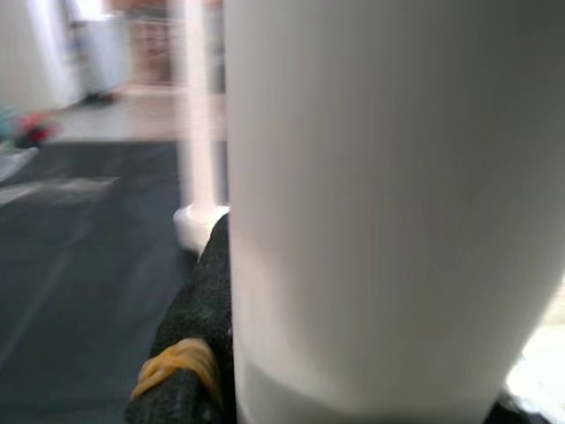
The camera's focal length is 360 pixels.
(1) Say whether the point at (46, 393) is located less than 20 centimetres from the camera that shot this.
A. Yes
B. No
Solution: B.
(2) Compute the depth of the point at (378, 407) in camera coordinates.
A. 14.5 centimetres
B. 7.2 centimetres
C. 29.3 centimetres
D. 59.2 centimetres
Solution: B.
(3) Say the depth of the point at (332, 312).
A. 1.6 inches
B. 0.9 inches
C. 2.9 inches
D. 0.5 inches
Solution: C.
